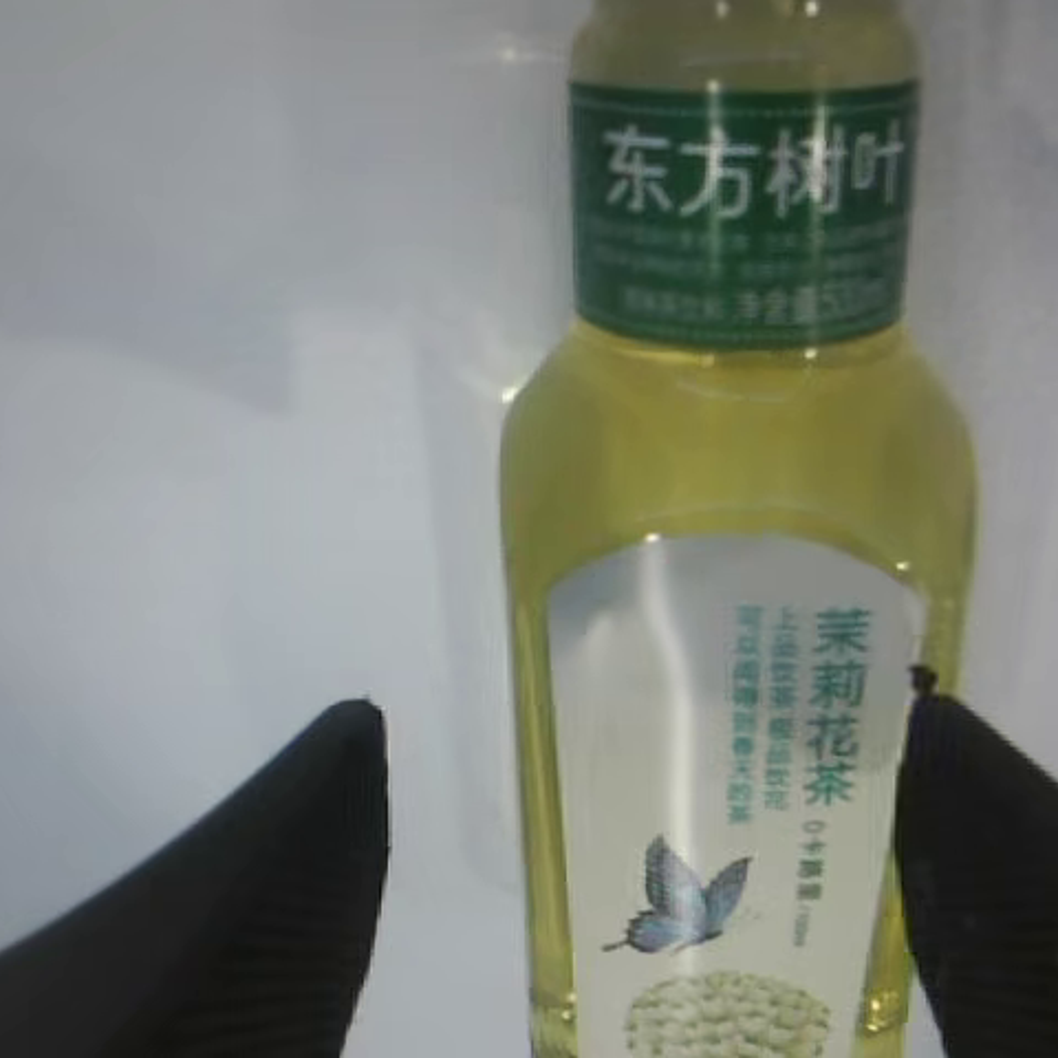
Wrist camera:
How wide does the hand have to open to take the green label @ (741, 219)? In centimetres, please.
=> approx. 2.6 cm
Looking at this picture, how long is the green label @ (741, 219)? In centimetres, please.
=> approx. 3.8 cm
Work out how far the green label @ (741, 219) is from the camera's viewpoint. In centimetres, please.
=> approx. 11.4 cm
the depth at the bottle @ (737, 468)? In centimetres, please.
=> approx. 12.0 cm
